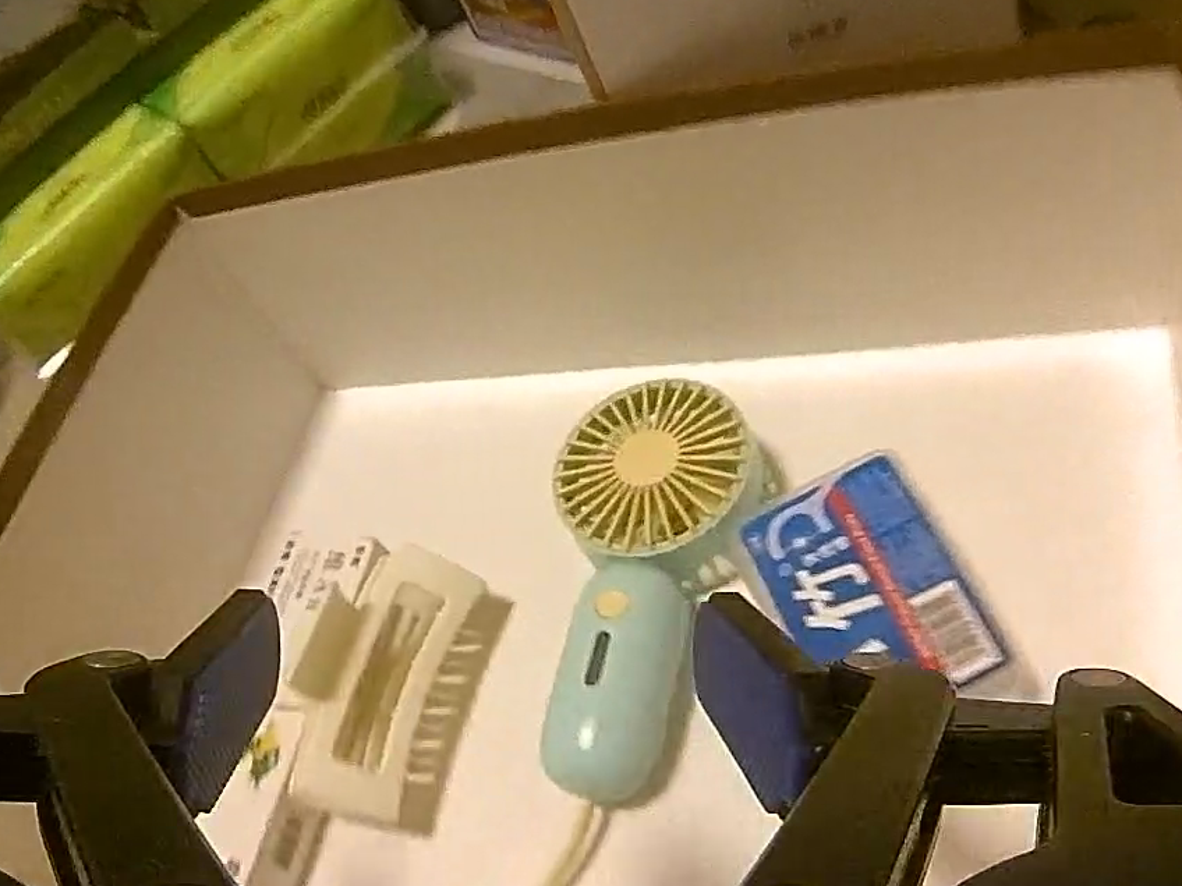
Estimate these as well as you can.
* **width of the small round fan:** 6.4 centimeters
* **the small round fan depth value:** 30.1 centimeters
